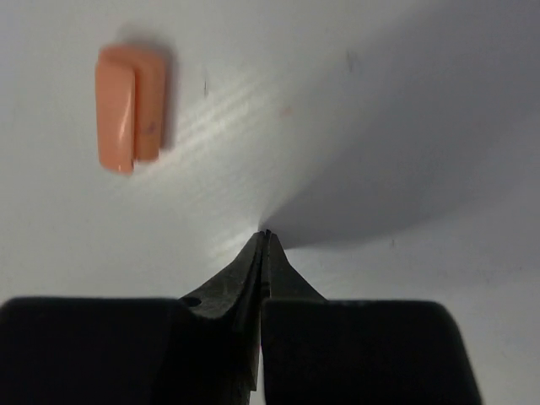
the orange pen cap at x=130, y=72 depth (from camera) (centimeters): 11.3
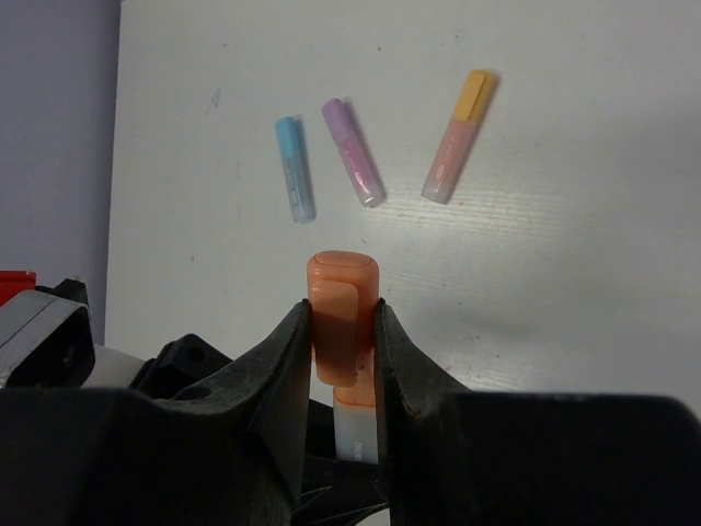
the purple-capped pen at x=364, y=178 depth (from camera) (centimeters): 42.8
